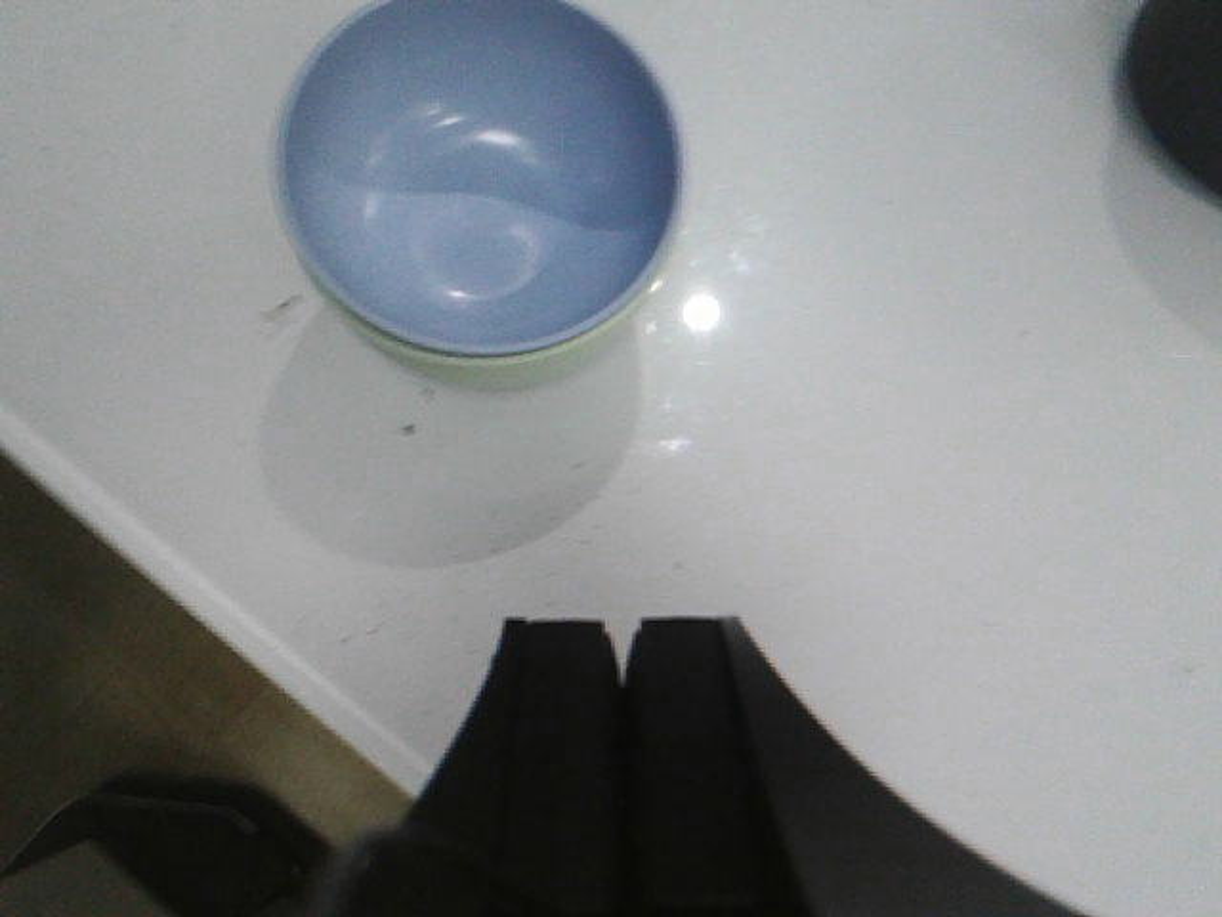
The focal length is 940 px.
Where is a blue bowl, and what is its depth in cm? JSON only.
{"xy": [478, 153], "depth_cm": 36.9}
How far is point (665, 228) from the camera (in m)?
0.321
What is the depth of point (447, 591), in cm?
32.8
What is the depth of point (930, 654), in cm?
32.4
